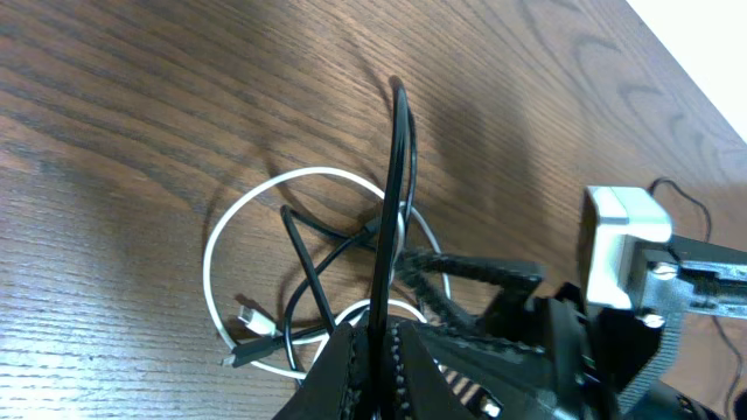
[request] What's the lateral misalignment of the white plug at (x=258, y=322) relative to the jaws in millimeters? Reply in plain English.
[reply] Close to 64 mm left.
